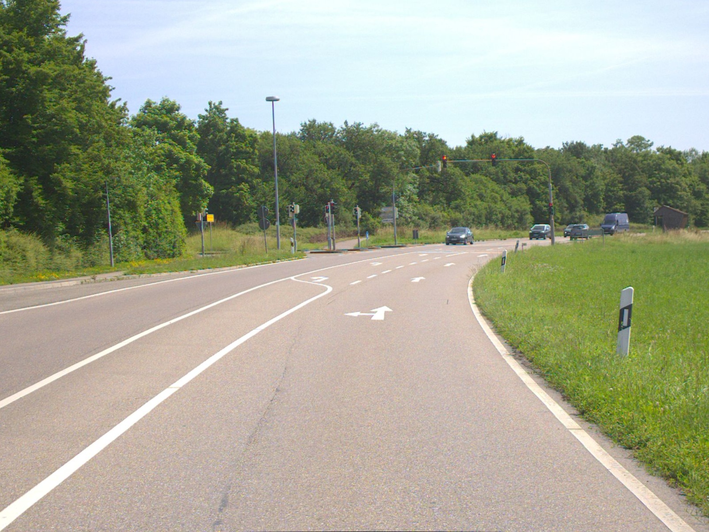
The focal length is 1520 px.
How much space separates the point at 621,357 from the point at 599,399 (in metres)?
2.56

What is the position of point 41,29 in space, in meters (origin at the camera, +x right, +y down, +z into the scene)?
(-13.12, -9.83, 63.74)

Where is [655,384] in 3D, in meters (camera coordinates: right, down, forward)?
(2.56, 1.00, 12.89)

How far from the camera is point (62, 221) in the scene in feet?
207

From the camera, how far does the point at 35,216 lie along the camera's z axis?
200ft

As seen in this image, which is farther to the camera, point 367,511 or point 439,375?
point 439,375

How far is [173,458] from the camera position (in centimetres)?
1021

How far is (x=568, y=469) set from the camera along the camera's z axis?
9.83 metres

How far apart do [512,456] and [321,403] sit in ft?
11.6

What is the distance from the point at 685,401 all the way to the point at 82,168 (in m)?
52.7

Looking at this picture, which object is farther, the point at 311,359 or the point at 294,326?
the point at 294,326

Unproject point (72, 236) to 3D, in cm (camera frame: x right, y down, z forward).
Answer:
(-1178, -123, 6344)

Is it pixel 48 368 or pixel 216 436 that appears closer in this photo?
pixel 216 436

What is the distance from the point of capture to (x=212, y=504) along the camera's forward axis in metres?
8.62

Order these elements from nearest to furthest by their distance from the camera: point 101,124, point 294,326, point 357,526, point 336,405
point 357,526 → point 336,405 → point 294,326 → point 101,124

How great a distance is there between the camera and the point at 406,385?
599 inches

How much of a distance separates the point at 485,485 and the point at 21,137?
56.8 meters

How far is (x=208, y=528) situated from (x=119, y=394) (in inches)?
260

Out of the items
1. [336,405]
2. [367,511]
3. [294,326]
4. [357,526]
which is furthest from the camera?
[294,326]

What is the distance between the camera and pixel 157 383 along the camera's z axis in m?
15.4

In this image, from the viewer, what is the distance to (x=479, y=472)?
9696 mm

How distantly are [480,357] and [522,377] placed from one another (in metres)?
2.42

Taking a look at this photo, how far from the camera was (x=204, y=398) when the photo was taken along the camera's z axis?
13.9 metres
